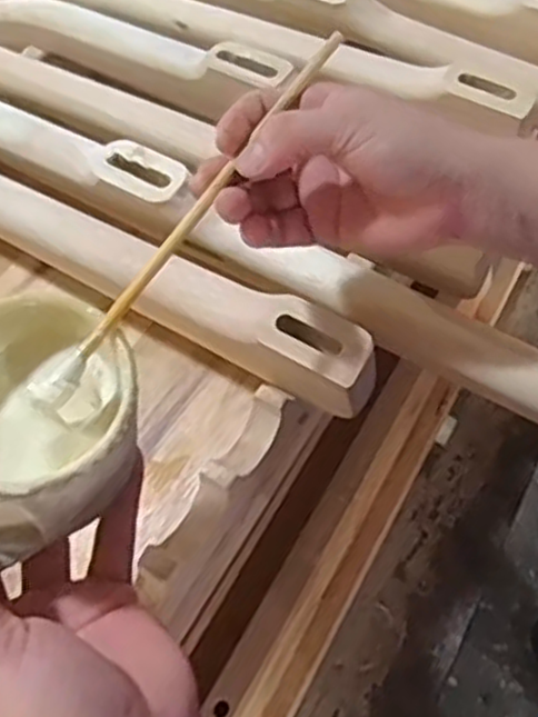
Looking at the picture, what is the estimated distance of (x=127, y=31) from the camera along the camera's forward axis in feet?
1.883

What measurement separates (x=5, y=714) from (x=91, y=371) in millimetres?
117

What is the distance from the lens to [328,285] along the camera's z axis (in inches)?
17.82

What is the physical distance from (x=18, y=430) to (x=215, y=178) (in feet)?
0.403

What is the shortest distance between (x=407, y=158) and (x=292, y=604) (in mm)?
336

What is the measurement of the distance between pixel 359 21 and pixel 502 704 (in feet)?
3.549

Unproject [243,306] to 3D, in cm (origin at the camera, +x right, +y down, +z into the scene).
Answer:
(-1.2, -2.9, 43.8)

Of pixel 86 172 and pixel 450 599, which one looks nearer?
pixel 86 172

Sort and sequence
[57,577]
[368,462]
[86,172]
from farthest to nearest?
[368,462] > [86,172] > [57,577]

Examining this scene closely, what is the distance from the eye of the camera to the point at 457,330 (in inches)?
16.72

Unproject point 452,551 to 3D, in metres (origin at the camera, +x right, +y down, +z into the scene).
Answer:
(0.144, 0.146, 0.638)

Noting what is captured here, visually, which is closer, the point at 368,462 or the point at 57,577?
the point at 57,577

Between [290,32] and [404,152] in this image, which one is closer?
[404,152]

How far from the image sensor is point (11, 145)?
544mm

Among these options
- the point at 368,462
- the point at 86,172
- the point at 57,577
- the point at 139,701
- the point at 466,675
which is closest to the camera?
the point at 139,701

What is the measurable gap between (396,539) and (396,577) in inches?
1.04

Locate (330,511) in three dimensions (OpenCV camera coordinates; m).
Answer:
(0.045, 0.101, 0.574)

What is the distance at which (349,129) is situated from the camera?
327mm

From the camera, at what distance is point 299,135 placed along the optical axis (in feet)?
1.078

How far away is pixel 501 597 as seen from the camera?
1.318 metres

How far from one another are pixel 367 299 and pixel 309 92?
0.131 m

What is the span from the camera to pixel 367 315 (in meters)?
0.445

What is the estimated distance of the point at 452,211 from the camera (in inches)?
13.44
